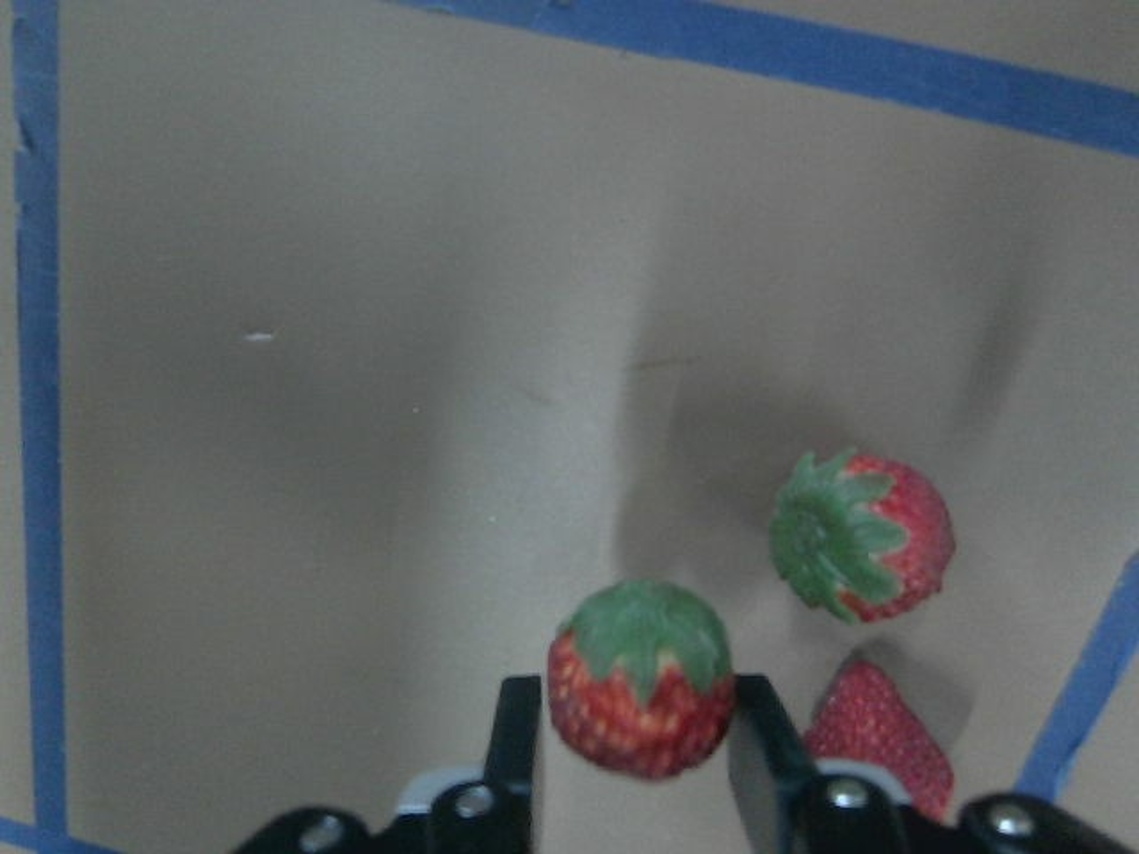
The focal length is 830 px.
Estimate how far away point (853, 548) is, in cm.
14.0
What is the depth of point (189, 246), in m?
0.17
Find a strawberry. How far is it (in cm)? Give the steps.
Position in the image: (643, 680)
Edge pixels: (641, 580), (641, 776)
Apparent size = 776 - 580 = 196 px
Actual size: about 3.5 cm
Depth = focal length * actual size / apparent size = 830 * 3.5 / 196 = 14.8 cm
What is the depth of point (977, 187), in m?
0.15
